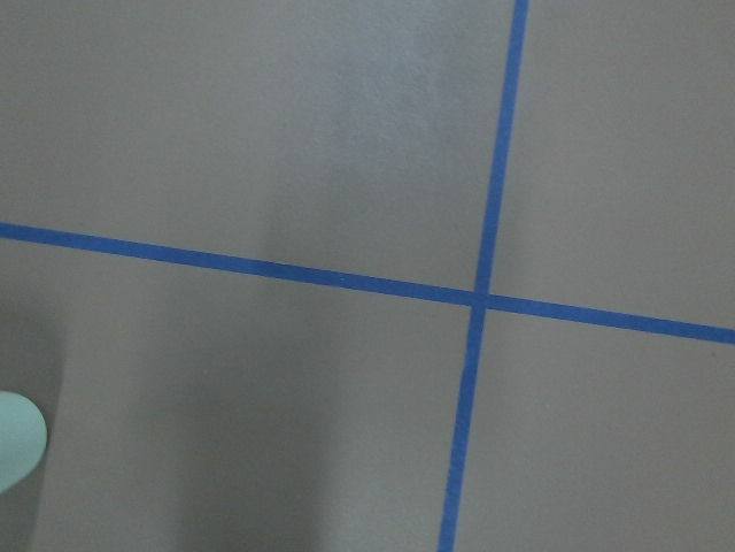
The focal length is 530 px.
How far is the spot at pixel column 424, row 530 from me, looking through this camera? 33.7 cm, roughly.
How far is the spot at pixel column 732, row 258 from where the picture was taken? It's about 36.1 cm away.
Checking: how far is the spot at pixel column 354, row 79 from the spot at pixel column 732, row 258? It's about 28.7 cm.
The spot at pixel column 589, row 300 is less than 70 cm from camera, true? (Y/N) Y.
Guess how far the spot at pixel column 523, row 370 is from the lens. 34.9 cm, roughly.
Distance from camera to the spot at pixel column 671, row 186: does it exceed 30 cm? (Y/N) Y.
